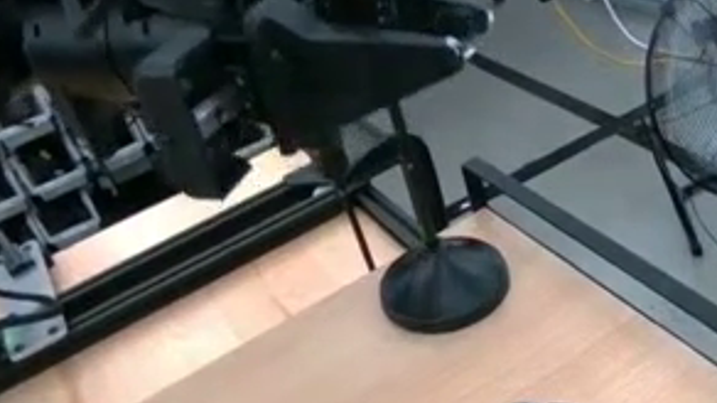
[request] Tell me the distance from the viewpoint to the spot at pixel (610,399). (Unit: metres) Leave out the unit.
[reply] 0.323
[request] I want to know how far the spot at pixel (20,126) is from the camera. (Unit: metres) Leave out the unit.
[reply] 2.202
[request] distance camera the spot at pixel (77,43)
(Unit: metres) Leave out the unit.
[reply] 0.369
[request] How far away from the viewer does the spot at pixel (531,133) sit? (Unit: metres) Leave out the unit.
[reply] 2.466
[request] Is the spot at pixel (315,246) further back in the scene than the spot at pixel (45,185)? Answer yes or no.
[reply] no
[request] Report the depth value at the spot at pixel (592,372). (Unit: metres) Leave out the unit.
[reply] 0.338
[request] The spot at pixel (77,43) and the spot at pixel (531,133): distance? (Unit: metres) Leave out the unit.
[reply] 2.203
